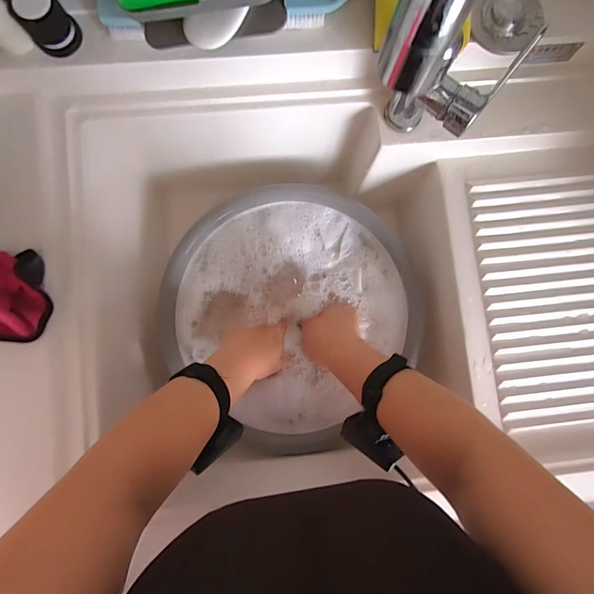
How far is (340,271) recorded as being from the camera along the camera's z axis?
21.68 inches

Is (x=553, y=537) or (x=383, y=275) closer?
(x=553, y=537)

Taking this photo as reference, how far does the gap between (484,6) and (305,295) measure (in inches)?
15.84

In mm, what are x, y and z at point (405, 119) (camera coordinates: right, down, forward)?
(131, -213, 429)

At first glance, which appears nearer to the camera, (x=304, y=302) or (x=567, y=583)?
(x=567, y=583)

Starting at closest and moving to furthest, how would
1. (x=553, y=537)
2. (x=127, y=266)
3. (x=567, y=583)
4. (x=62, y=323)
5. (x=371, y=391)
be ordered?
1. (x=567, y=583)
2. (x=553, y=537)
3. (x=371, y=391)
4. (x=62, y=323)
5. (x=127, y=266)

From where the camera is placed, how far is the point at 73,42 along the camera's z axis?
0.40m

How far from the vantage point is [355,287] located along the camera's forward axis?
545 mm

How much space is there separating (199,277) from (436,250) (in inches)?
13.62

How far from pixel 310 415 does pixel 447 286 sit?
26.8 cm

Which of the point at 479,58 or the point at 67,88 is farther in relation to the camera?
the point at 67,88

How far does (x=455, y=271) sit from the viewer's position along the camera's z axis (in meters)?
0.46

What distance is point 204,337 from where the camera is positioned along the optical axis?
1.785 feet

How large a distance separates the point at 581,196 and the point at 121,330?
64.7cm

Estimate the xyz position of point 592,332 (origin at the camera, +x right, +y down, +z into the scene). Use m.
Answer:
(0.385, 0.046, 0.452)

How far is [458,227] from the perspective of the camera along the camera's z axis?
0.47 metres

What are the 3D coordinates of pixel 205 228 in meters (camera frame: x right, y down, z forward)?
(-0.133, -0.101, 0.548)

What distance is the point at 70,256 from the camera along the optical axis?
1.455 ft

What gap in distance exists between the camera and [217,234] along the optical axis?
55.1 centimetres

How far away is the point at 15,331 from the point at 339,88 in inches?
18.36

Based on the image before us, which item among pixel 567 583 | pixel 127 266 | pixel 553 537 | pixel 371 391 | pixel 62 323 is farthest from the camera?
pixel 127 266

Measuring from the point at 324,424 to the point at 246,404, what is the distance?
117mm

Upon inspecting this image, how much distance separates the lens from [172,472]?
32.2 cm
